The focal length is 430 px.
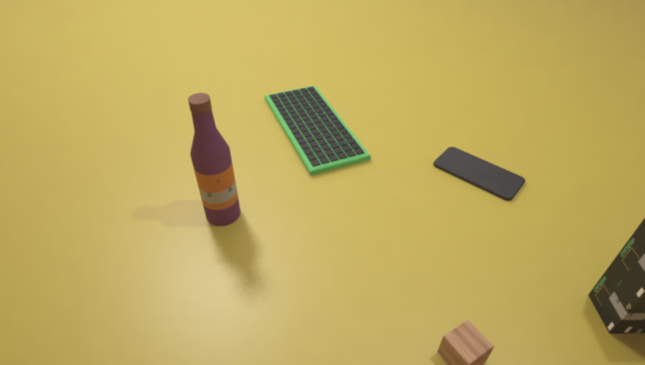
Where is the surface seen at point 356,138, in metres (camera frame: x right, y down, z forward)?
(0.071, -0.093, 0.899)

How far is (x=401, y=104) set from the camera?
1024mm

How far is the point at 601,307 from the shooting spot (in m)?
0.605

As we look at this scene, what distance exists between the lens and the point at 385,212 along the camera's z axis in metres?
0.759

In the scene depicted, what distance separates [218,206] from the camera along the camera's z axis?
700mm

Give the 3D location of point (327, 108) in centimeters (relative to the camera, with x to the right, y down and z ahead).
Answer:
(1.1, -16.8, 97.8)

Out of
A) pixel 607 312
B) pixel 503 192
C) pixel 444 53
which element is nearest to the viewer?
pixel 607 312

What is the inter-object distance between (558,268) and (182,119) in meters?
0.797

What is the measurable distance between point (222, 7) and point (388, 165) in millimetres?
971

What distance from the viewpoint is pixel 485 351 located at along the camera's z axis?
525mm

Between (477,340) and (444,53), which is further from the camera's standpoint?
(444,53)

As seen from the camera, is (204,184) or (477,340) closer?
(477,340)

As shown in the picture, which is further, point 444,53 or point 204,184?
point 444,53

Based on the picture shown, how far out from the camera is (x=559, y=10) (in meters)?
1.480

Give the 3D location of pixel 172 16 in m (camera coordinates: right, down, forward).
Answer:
(-0.495, -0.547, 1.420)

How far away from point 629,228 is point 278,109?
708mm

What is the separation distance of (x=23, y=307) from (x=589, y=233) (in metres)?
0.886

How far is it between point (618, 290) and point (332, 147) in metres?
0.524

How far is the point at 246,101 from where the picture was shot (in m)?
1.030

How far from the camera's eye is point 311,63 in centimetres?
117.7

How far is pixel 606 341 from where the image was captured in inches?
22.89

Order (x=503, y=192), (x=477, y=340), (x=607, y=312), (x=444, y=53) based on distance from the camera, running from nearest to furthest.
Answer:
(x=477, y=340), (x=607, y=312), (x=503, y=192), (x=444, y=53)

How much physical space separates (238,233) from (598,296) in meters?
0.548
